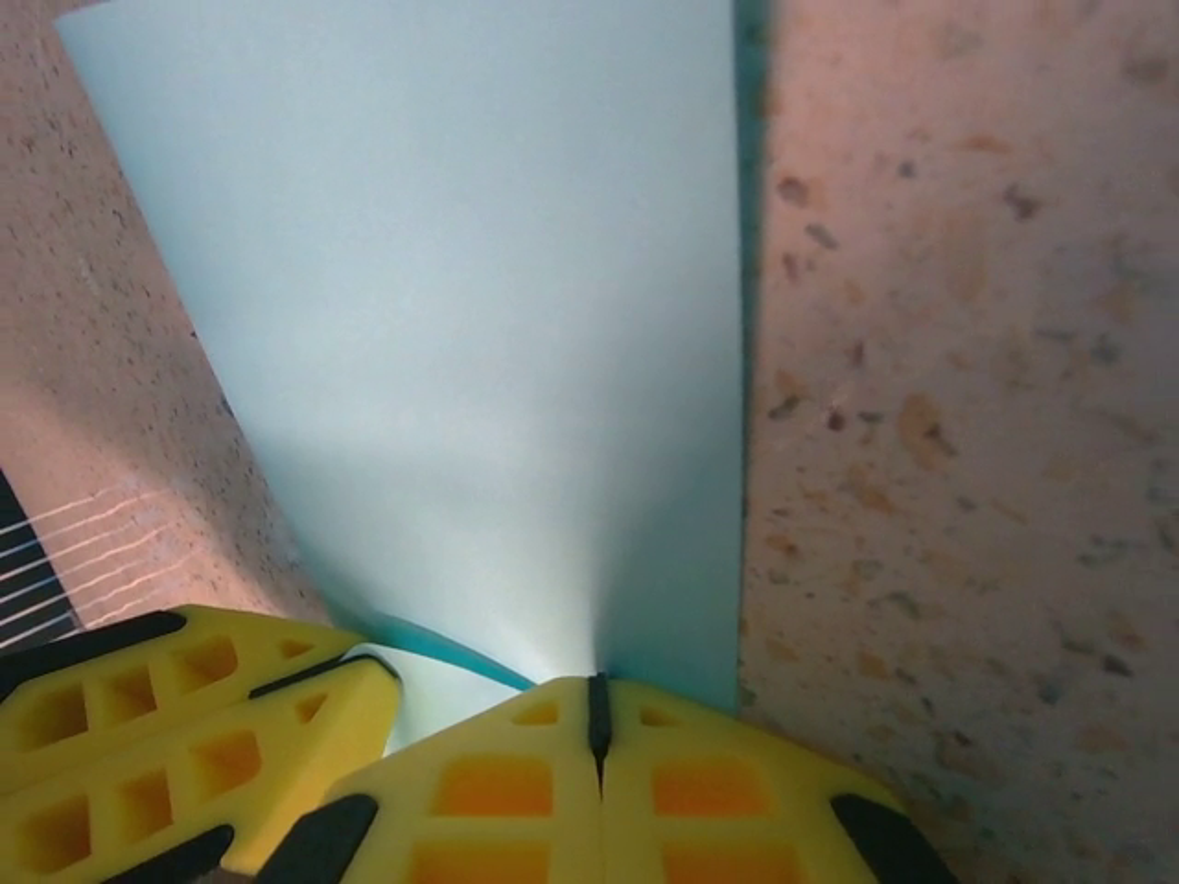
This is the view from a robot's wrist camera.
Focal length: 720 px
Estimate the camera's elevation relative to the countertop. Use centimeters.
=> 5.0
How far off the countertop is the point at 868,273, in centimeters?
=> 0.0
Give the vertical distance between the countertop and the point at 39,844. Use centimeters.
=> 5.8
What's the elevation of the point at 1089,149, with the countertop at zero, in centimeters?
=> 0.0
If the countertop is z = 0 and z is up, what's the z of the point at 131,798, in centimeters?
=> 4.6
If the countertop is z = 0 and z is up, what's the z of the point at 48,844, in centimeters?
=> 5.7
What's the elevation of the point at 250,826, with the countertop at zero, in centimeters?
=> 3.6
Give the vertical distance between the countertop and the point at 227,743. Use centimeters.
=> 3.2
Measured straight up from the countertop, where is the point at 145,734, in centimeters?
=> 4.1
